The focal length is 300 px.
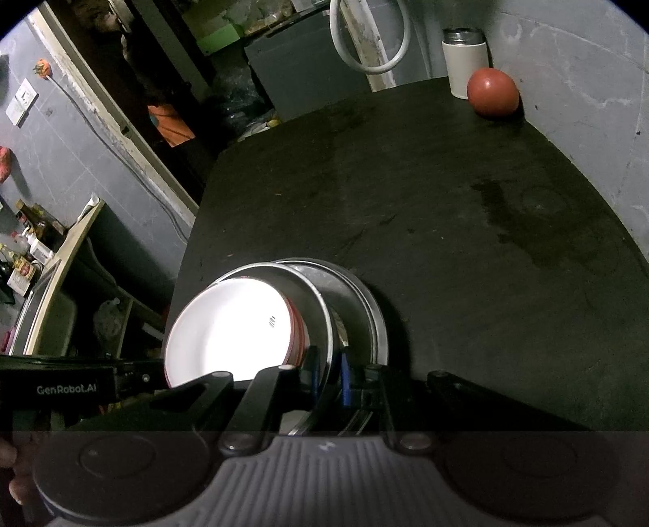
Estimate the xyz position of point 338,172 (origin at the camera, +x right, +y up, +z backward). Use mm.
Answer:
(14, 127, -351)

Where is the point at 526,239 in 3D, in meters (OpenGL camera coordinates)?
(0.167, 0.032, -0.213)

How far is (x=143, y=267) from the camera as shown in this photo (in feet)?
3.60

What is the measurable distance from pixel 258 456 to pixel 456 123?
1.345ft

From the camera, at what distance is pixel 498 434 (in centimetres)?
5.1

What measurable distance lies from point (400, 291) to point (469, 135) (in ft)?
0.76

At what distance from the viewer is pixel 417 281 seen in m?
0.23

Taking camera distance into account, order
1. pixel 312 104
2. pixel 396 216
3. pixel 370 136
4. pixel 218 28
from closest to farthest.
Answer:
1. pixel 396 216
2. pixel 370 136
3. pixel 312 104
4. pixel 218 28

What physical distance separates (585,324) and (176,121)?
1.58 metres

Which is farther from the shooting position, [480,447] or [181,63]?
[181,63]

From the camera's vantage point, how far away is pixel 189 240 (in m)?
0.39

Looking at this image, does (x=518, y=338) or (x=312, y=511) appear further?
(x=518, y=338)

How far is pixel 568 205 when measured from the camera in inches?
8.34

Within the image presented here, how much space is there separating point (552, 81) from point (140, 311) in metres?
1.45

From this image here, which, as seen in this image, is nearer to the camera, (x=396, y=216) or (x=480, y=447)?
(x=480, y=447)

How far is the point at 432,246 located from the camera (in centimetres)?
24.5

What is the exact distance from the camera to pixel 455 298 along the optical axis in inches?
8.32

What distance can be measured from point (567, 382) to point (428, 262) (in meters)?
0.15

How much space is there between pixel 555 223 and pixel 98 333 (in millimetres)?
1354

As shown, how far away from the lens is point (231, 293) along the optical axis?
17.6cm

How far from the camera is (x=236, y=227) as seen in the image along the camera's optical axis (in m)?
0.36

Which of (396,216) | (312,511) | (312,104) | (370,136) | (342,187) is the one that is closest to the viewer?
(312,511)

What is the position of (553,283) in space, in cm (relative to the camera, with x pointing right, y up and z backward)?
(17.2, -0.5, -18.4)
